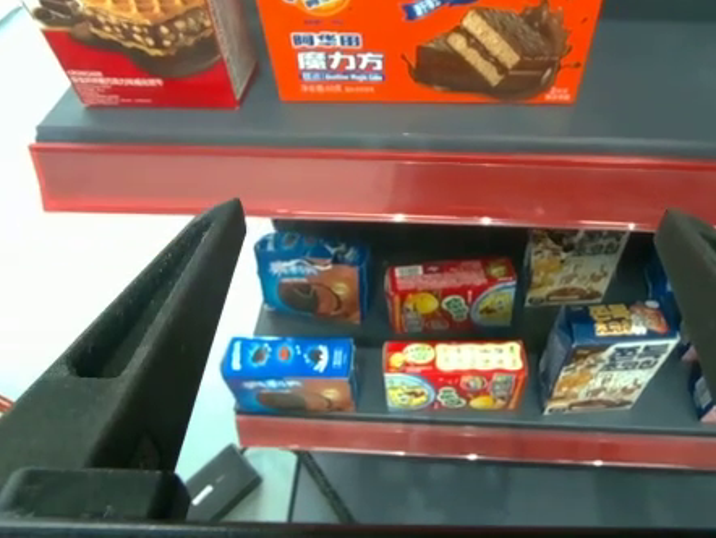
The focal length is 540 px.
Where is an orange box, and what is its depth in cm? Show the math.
Location: (460, 28)
Edges: (264, 29), (593, 29)
Apparent size = 593 - 264 = 329 px
Physical size ≈ 16.8 cm
Distance = focal length * physical size / apparent size = 540 * 16.8 / 329 = 27.6 cm
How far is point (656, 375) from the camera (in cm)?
60.0
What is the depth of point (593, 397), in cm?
55.7
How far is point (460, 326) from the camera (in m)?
0.614
